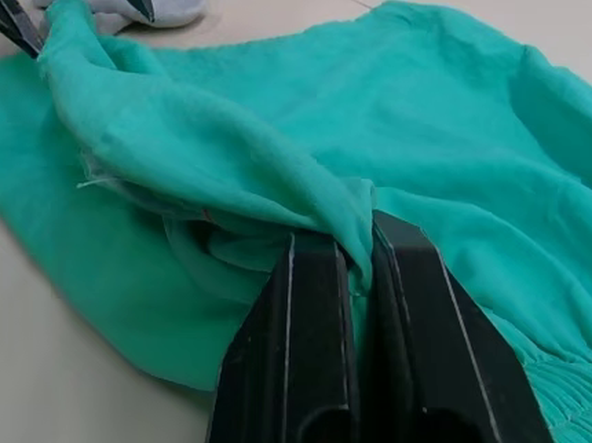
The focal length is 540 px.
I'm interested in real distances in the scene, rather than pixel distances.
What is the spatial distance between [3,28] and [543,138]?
306 mm

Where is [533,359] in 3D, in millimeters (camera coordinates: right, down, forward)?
(60, 35, 137)

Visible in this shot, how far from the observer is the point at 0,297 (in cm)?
22.7

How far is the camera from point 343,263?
7.3cm

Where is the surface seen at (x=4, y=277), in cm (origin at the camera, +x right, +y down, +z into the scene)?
(-12.3, 2.3, 23.5)

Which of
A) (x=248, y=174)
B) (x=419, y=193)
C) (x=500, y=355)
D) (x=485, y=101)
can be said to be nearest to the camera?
(x=500, y=355)

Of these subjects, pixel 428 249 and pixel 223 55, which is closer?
pixel 428 249

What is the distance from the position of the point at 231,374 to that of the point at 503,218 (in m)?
0.180

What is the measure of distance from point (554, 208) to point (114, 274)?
171 millimetres

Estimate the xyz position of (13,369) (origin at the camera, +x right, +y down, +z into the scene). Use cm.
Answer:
(-10.2, 5.3, 20.1)

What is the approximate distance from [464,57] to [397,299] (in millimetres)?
326

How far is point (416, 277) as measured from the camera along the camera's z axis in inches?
2.76

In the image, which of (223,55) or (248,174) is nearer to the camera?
(248,174)

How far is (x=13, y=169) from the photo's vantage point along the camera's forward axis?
262mm

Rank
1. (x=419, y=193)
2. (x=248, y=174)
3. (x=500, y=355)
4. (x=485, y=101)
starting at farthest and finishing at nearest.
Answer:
(x=485, y=101)
(x=419, y=193)
(x=248, y=174)
(x=500, y=355)

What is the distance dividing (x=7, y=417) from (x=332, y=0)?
42.2 cm

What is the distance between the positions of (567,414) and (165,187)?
3.89 inches

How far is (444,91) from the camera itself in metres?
0.331

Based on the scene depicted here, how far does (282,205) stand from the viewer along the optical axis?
0.089 meters

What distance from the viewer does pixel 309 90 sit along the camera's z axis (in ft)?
1.102

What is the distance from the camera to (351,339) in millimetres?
63

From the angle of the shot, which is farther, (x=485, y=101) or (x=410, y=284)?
(x=485, y=101)

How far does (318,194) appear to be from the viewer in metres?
0.083
